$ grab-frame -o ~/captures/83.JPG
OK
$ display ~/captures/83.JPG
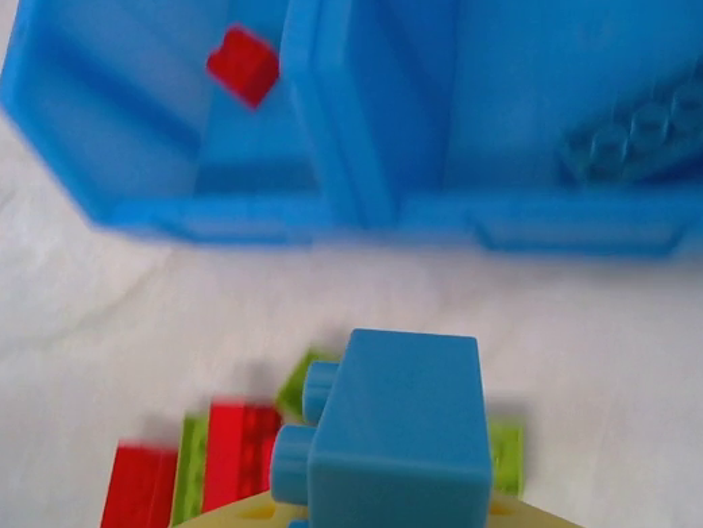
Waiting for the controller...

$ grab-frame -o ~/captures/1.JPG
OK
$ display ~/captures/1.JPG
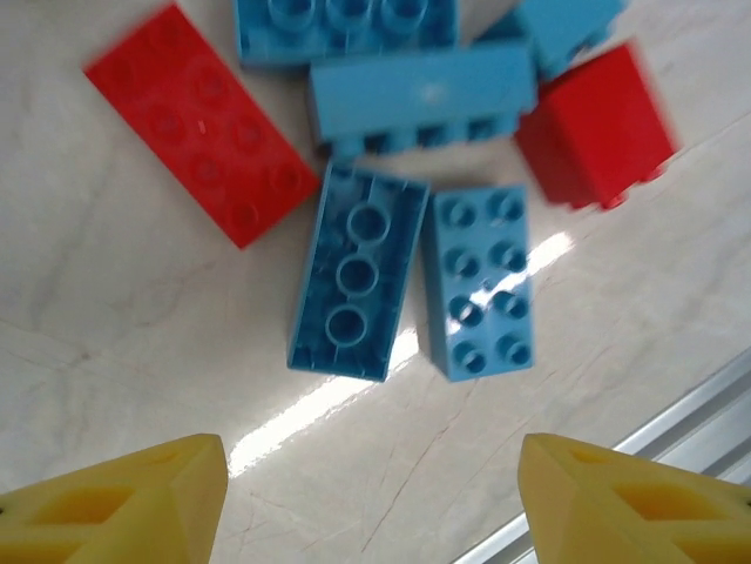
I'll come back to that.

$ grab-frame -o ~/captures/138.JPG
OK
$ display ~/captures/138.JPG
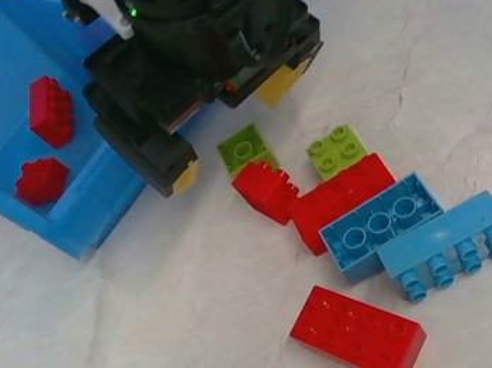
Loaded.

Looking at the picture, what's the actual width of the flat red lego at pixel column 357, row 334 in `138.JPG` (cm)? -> 3.2
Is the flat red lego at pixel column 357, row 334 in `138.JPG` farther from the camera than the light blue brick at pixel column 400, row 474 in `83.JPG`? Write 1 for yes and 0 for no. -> 1
